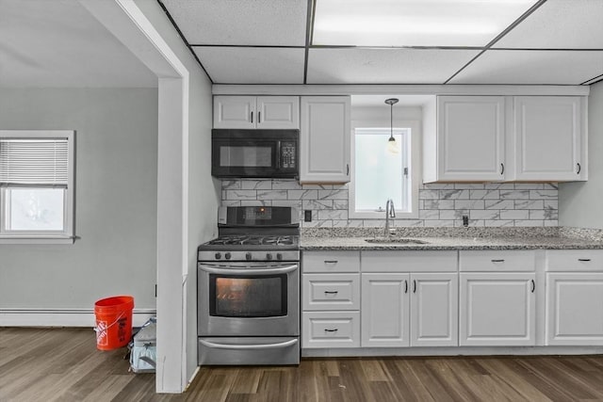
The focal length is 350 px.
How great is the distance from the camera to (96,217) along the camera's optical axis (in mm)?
3461

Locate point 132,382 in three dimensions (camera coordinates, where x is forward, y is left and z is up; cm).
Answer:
(242, 115, -124)

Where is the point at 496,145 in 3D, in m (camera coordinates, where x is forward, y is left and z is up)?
(3.07, -1.69, 0.48)

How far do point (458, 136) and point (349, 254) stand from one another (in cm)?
143

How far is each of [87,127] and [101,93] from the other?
359 mm

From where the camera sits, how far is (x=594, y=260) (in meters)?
2.75

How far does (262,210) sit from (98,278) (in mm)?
1754

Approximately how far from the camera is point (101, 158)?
3461mm

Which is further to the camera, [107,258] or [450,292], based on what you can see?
[107,258]

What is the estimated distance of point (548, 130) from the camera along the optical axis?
307cm

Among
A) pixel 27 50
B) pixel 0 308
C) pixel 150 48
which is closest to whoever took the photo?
pixel 150 48

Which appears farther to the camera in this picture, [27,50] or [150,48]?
[27,50]

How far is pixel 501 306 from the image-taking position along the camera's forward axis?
9.01 ft

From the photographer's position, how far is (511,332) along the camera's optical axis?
2.75m

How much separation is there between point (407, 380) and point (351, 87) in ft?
7.64

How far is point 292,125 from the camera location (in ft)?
10.1

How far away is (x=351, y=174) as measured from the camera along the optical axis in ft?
11.2

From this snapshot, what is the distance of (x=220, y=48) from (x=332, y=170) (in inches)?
51.7

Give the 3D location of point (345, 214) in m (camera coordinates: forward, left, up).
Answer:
(3.42, -0.42, -0.13)

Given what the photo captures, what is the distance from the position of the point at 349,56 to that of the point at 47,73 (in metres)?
2.63

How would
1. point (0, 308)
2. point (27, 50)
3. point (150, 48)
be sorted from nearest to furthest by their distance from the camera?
point (150, 48)
point (27, 50)
point (0, 308)

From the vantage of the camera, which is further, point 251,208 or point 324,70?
point 251,208

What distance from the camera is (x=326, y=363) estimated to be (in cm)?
269
